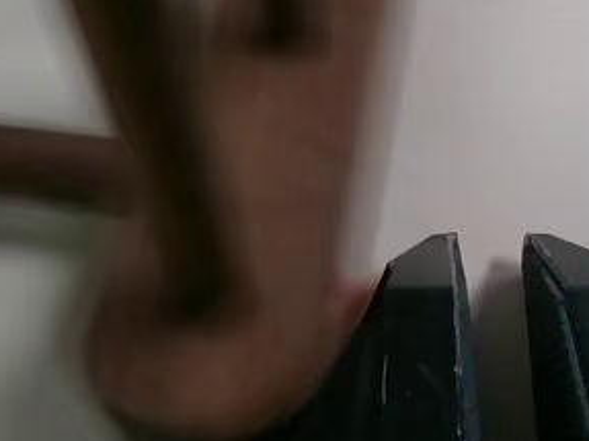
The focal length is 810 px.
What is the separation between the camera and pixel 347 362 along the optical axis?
7.5 centimetres

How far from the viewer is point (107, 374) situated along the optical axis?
0.266 feet

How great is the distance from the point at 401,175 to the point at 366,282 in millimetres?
20

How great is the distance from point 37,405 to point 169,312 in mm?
23

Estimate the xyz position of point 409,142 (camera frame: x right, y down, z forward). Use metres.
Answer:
(0.016, -0.011, 0.113)

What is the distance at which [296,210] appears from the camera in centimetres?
9.0

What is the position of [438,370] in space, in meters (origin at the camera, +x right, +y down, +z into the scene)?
(0.012, 0.013, 0.069)

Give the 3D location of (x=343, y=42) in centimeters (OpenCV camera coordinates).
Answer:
(0.7, -2.3, 10.6)

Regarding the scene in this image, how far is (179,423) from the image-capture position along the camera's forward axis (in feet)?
0.255

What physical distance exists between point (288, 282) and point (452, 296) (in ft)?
0.056

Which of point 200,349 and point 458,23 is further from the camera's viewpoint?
point 458,23

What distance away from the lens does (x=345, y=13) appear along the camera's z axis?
0.108 metres

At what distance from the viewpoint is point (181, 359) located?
80mm

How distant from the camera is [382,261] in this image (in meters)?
0.102

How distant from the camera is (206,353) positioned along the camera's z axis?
0.265 feet

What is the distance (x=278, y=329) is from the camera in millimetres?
82

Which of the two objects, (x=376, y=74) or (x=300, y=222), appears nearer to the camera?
(x=300, y=222)
